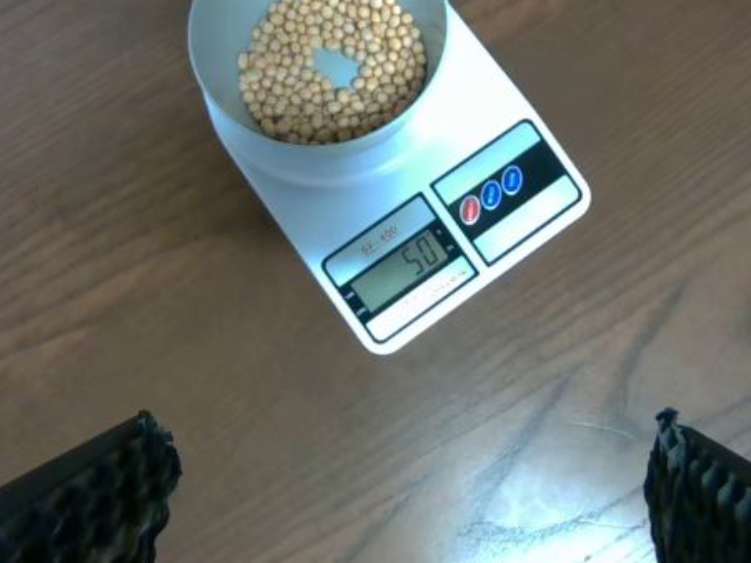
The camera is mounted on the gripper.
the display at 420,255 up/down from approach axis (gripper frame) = down by 5 centimeters
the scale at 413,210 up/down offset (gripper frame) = down by 3 centimeters
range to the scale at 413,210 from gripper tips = 21 centimeters
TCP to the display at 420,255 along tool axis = 20 centimeters
